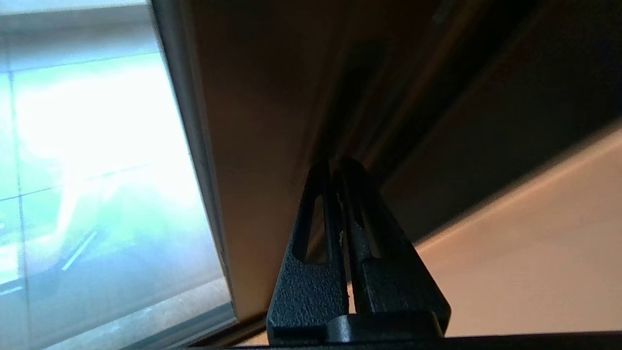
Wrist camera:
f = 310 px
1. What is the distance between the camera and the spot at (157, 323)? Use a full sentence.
The estimated depth of the spot at (157, 323) from the camera is 1027 mm.
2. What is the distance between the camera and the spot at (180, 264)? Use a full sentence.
The estimated depth of the spot at (180, 264) from the camera is 1123 mm.
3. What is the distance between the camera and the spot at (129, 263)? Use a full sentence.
The estimated depth of the spot at (129, 263) from the camera is 1085 mm.
